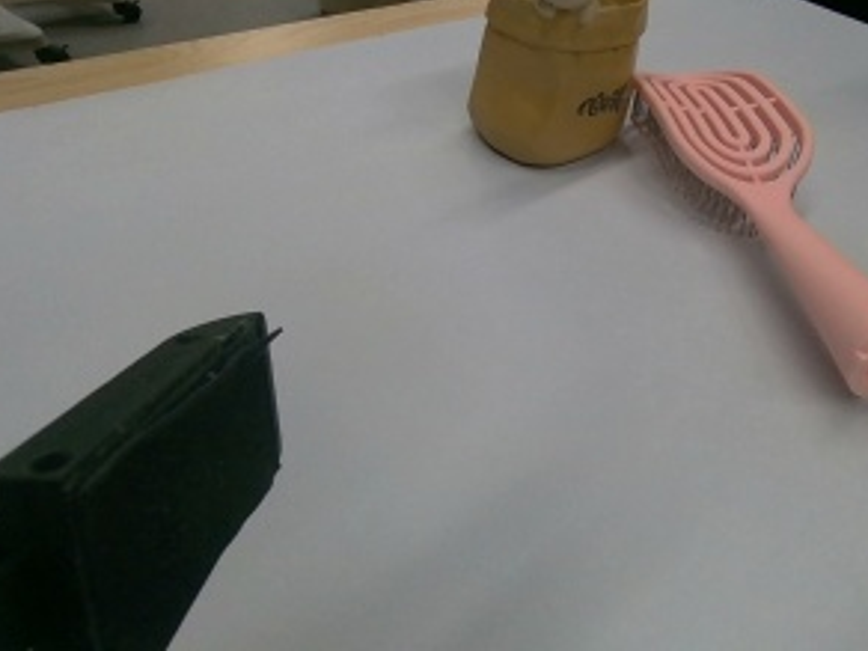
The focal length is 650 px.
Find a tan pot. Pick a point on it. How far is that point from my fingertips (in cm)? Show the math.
Where the fingertips would meet: at (575, 337), depth ≈ 11.4 cm
Tan pot: at (554, 84), depth ≈ 29.6 cm
Ahead = object depth − fingertip depth = 29.6 − 11.4 = 18.2 cm
Right of the fingertips ≈ 0.6 cm
Down from the fingertips ≈ -10.4 cm
Distance = √(ahead² + right² + down²) = √(18.2² + 0.6² + (-10.4)²) = 21.0 cm
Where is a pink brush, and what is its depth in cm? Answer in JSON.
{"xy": [726, 123], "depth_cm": 31.6}
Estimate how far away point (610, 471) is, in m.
0.199
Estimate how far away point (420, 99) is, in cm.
36.7
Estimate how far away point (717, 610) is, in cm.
17.0
